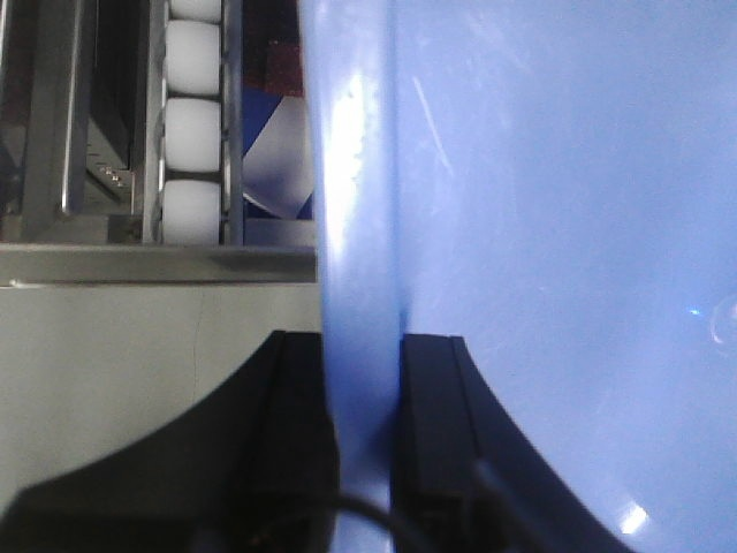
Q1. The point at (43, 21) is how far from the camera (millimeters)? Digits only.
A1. 264

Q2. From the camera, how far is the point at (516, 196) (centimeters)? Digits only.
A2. 16.8

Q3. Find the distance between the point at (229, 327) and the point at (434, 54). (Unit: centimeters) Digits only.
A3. 86.5

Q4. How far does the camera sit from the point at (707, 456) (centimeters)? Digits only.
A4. 20.5

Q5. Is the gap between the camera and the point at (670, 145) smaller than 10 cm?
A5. no

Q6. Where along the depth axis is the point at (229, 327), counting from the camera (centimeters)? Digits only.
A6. 96.8

